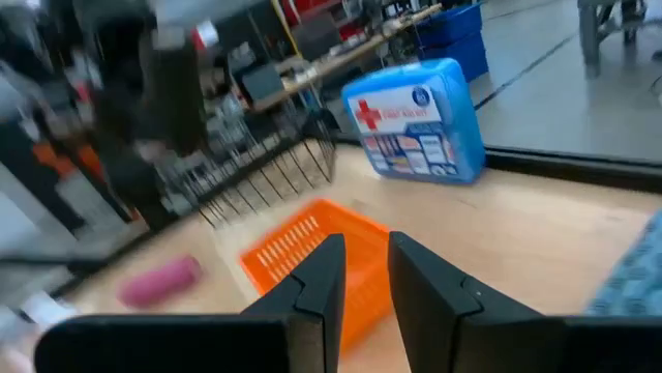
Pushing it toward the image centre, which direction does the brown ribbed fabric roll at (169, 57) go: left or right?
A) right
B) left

A

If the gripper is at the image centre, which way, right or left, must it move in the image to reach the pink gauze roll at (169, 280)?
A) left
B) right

A

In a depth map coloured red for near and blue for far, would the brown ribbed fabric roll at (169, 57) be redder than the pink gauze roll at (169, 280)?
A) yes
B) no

A

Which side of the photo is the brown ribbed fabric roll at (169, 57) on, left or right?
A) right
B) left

B

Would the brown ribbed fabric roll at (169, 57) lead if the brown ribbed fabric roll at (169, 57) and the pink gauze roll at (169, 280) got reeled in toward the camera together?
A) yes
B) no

A

